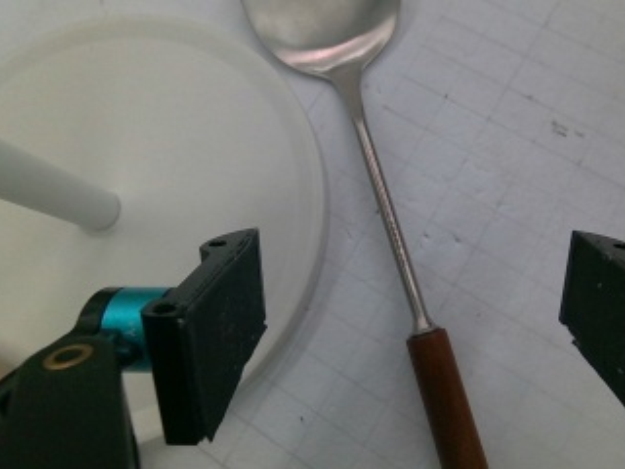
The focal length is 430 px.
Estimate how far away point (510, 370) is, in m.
0.180
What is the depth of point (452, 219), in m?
0.195
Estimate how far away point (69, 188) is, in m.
0.168
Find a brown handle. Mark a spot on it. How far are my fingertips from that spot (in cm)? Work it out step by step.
Where the fingertips would meet: at (407, 261), depth ≈ 11.4 cm
Brown handle: at (461, 448), depth ≈ 16.1 cm
Ahead = object depth - fingertip depth = 16.1 - 11.4 = 4.7 cm
Right of the fingertips ≈ 2.5 cm
Down from the fingertips ≈ 7.4 cm
Straight-line distance = √(ahead² + right² + down²) = √(4.7² + 2.5² + 7.4²) = 9.1 cm
